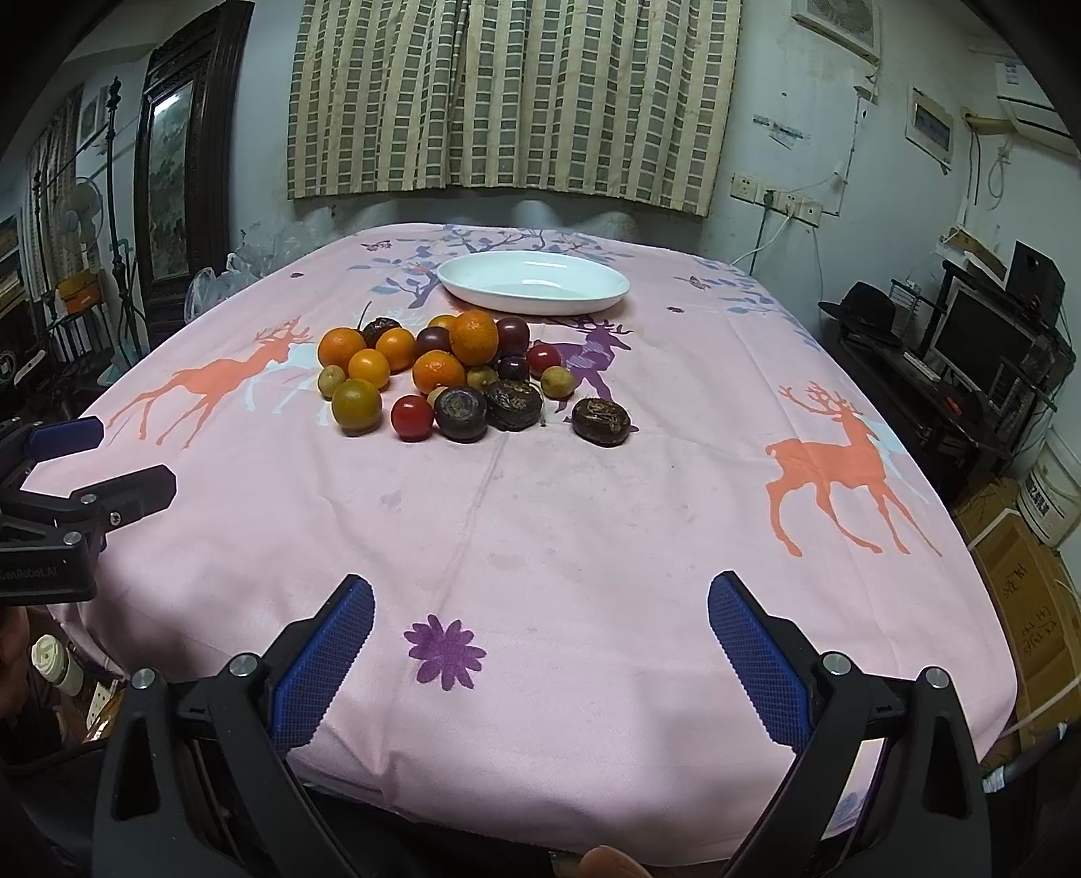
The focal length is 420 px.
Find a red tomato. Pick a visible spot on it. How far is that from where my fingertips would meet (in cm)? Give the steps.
Where the fingertips would meet: at (546, 574), depth: about 12.9 cm
Red tomato: at (411, 416), depth: about 26.5 cm
Forward = object depth - fingertip depth = 26.5 - 12.9 = 13.6 cm
Right of the fingertips: about -8.8 cm
Down from the fingertips: about -6.5 cm
Straight-line distance = sqrt(forward^2 + right^2 + down^2) = sqrt(13.6^2 + (-8.8)^2 + (-6.5)^2) = 17.5 cm
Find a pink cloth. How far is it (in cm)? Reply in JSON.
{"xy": [606, 720], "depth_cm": 13.8}
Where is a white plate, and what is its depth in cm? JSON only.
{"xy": [519, 281], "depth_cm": 56.3}
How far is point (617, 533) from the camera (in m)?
0.23
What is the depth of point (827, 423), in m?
0.34
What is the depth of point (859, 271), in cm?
105.6
